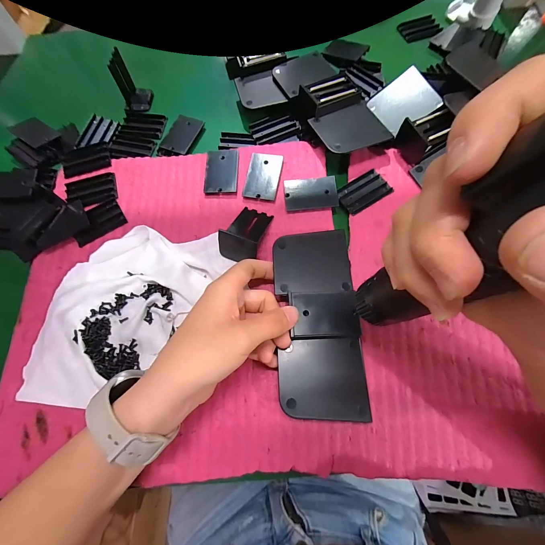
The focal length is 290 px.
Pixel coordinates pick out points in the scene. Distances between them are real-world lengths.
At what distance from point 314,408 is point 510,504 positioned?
0.88m

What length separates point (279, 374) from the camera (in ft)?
0.76

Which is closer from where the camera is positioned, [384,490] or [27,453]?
[27,453]

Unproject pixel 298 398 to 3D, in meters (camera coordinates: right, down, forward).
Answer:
(0.020, 0.098, 0.225)

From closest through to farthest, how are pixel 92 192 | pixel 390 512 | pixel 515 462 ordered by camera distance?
pixel 515 462 → pixel 92 192 → pixel 390 512

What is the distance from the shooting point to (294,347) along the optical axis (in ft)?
0.78

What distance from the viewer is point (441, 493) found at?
0.74m

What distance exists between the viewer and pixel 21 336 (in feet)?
0.88

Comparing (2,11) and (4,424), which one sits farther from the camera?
(2,11)

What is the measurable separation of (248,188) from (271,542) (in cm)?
38.8

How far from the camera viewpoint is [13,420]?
0.25m

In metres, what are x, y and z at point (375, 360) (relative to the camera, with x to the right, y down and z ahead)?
(0.091, 0.077, 0.252)

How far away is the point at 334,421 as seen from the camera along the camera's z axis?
0.24m

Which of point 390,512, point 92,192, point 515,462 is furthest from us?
point 390,512

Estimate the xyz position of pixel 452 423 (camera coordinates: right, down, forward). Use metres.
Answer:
(0.146, 0.123, 0.233)

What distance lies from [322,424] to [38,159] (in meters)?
0.41

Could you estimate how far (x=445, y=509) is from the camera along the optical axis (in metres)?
0.74

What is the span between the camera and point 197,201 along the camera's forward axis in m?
0.32

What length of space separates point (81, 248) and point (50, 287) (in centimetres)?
4.7

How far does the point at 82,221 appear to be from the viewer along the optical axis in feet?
0.97

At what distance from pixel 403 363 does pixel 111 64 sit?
43.9 cm

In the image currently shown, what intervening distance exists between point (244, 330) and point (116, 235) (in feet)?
0.65

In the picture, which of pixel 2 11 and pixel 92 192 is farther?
pixel 2 11
